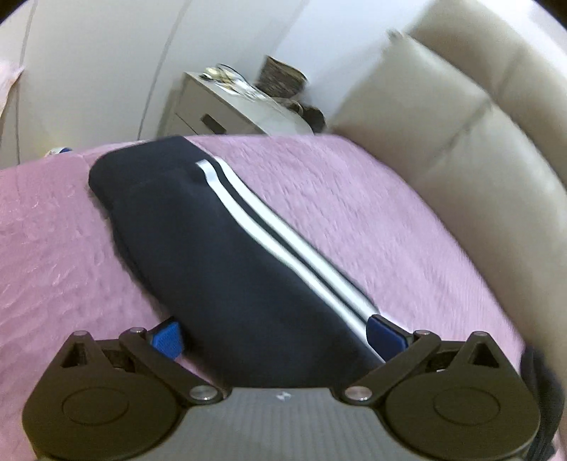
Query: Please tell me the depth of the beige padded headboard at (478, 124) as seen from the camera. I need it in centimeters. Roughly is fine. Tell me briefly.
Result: From the lens, the beige padded headboard at (478, 124) is about 44cm away.
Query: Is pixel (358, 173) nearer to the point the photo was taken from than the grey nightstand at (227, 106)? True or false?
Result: True
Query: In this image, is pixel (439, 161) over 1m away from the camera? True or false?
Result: False
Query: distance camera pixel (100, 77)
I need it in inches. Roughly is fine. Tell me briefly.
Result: Pixel (100, 77) lies at roughly 23in from the camera.
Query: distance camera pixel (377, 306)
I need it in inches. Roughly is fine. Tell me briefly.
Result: The estimated depth of pixel (377, 306) from the camera is 10in.
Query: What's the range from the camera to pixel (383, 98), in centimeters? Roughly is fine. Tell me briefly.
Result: Pixel (383, 98) appears at a camera distance of 56cm.
